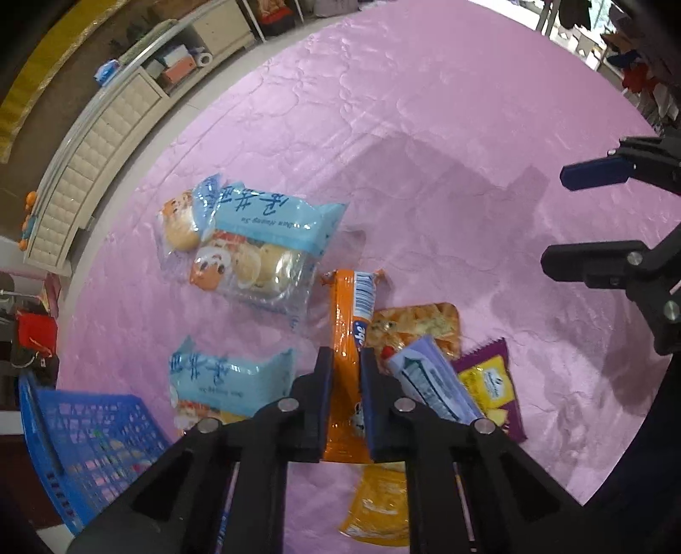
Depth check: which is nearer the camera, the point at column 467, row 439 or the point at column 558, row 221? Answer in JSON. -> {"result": "point at column 467, row 439"}
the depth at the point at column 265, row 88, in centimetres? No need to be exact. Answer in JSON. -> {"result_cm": 21}
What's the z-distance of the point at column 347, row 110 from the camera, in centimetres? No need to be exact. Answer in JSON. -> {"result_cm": 18}
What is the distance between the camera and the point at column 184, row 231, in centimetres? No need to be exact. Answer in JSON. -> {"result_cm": 16}
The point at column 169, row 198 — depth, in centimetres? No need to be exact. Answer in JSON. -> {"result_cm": 20}
